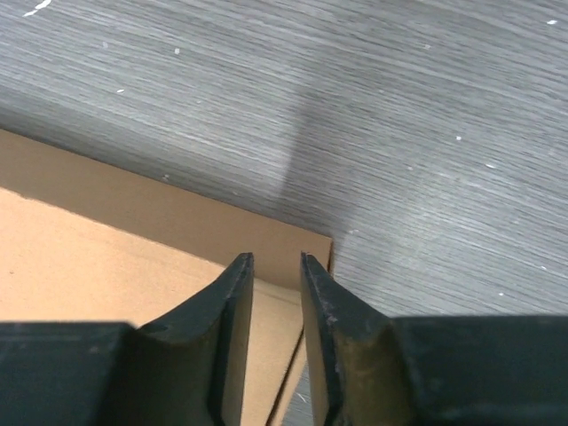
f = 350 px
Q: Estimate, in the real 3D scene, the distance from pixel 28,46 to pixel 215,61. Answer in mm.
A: Close to 115 mm.
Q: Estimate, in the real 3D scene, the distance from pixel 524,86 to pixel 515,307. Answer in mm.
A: Close to 120 mm.
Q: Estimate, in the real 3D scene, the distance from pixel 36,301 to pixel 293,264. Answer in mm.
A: Close to 137 mm.
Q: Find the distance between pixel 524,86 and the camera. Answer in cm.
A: Estimated at 15.9 cm.
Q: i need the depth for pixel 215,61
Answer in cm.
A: I'd estimate 18.3 cm.
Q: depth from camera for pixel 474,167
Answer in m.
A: I'd estimate 0.175 m.
